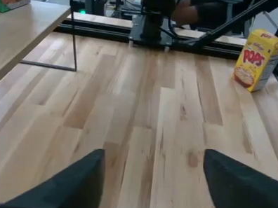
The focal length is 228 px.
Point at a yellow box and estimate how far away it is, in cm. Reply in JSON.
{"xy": [258, 59], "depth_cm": 51.5}
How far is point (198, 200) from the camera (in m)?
0.331
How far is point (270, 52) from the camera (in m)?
0.486
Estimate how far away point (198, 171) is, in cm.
36.8
